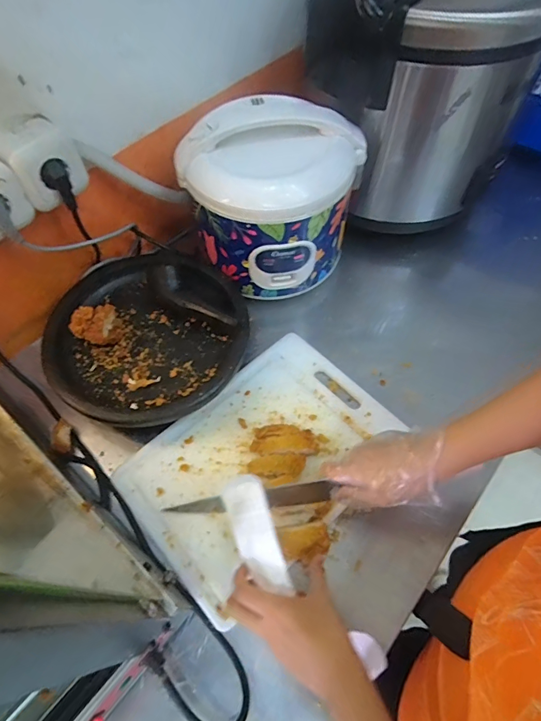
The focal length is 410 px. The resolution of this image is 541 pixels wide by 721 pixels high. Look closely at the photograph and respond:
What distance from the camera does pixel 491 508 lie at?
133.0cm

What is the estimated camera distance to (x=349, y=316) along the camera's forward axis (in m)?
0.707

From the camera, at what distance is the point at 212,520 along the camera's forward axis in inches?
20.49

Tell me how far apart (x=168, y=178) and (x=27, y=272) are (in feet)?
0.871

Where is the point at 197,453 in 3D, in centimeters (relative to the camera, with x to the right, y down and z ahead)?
(-10.0, 12.8, 56.6)

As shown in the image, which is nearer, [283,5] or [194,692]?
[194,692]

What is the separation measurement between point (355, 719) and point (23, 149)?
64.4 cm

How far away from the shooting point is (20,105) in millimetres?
480

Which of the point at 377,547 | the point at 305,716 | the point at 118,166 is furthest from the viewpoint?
the point at 118,166

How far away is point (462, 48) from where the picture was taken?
0.509 meters

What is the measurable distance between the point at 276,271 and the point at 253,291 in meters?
0.067

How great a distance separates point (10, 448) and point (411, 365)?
544 mm

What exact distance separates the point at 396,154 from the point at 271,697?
75.3 cm

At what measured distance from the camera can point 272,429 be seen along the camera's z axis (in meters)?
0.564

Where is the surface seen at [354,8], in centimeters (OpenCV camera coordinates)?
(9.8, -41.4, 48.6)

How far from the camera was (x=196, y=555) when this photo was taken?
503 millimetres

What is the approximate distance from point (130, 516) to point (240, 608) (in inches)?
7.82

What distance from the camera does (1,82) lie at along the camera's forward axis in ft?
1.506

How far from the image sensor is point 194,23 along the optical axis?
0.589 meters

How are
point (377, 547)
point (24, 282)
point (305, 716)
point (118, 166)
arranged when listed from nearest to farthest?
point (305, 716), point (377, 547), point (118, 166), point (24, 282)

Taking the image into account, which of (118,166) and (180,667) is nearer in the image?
(180,667)

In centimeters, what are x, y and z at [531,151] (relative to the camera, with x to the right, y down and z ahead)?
(56.9, -45.7, 90.2)
